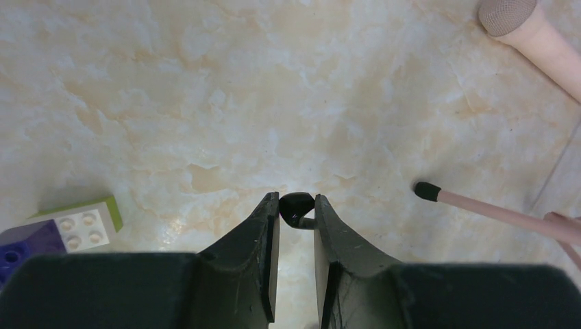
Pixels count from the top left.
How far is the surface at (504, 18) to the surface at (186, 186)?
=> 14.6 inches
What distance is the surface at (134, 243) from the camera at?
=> 11.3 inches
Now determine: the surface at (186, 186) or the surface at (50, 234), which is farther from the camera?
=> the surface at (186, 186)
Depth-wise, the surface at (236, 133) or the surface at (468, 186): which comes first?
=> the surface at (236, 133)
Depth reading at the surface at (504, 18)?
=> 12.1 inches
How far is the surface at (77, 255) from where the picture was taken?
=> 1.4 inches
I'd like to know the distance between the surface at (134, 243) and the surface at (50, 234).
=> 3.0 inches
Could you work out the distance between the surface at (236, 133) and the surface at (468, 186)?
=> 11.5 inches
